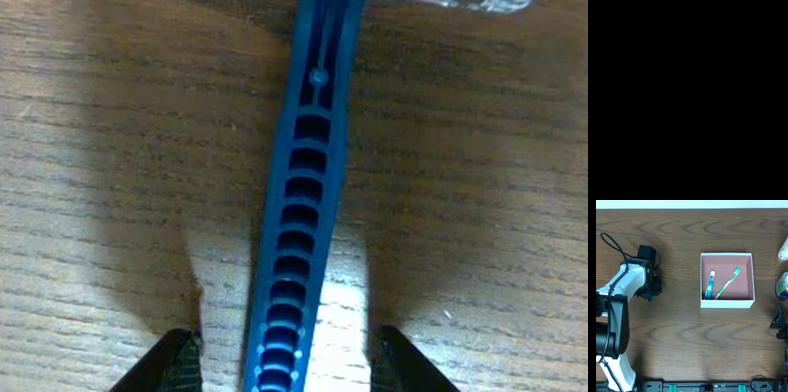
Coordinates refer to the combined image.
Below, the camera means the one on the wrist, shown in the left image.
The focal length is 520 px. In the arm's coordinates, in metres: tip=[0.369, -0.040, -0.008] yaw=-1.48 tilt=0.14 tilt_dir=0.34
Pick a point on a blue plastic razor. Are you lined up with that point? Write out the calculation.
Blue plastic razor: pixel (308, 139)
Going straight down, the gripper lands at: (265, 354)
Offset right in the image ≈ 0.006 m
Offset up in the image ≈ 0.042 m
Image right, in the arm's axes = (cos(yaw), sin(yaw)) = (cos(-1.48), sin(-1.48)) = (0.091, -0.996)
Image up, in the arm's axes = (-sin(yaw), cos(yaw)) = (0.996, 0.091)
Move = offset right · image right + offset up · image up = 0.006 · (0.091, -0.996) + 0.042 · (0.996, 0.091) = (0.042, -0.002) m
Goal = tip + move = (0.369, -0.040) + (0.042, -0.002) = (0.411, -0.042) m
Distance to move = √(0.042² + (-0.002)²) = 0.042 m
Lined up (within 0.02 m)? 0.042 ≥ 0.02, so no
